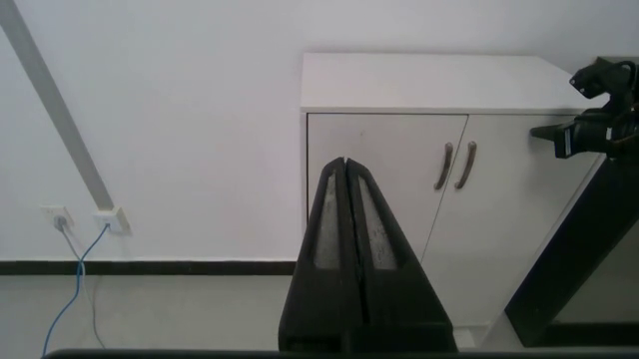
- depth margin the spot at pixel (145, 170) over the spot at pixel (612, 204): 0.184 metres
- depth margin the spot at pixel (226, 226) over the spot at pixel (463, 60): 0.315 metres
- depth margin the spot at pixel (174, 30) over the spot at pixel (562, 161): 0.099 metres
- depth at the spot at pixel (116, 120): 0.713 metres
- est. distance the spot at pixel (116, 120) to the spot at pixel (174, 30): 0.252 metres
